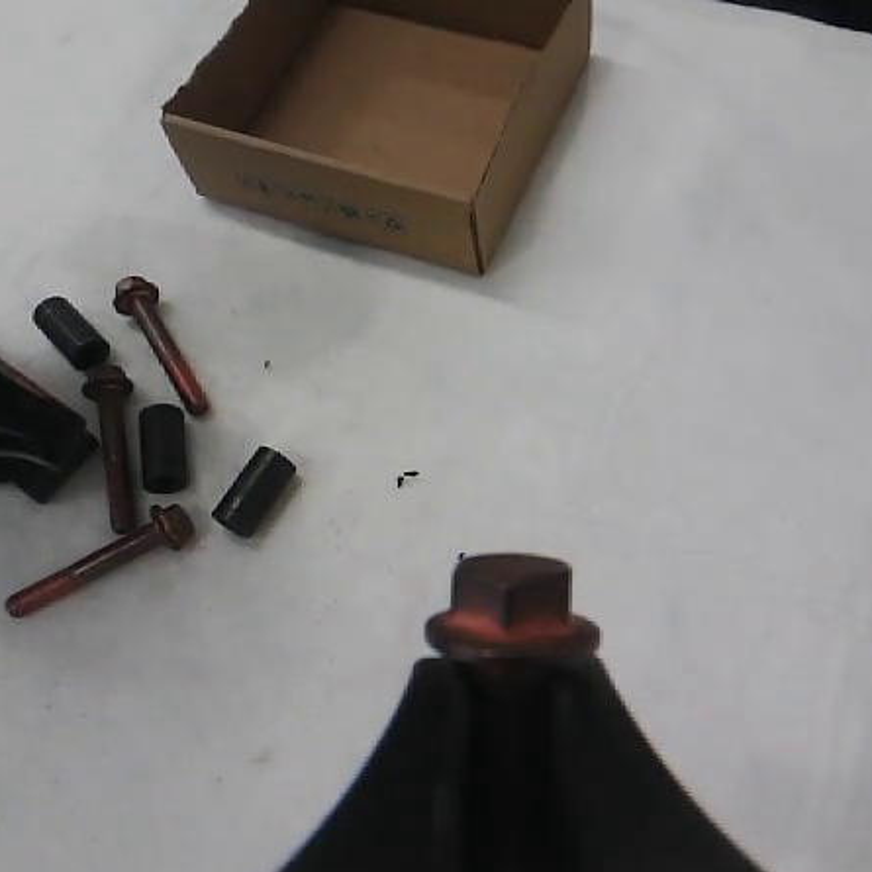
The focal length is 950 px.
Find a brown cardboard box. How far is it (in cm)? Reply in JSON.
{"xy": [326, 196], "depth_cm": 41.9}
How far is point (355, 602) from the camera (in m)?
0.36
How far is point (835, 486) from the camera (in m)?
0.37
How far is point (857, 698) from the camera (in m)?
0.34
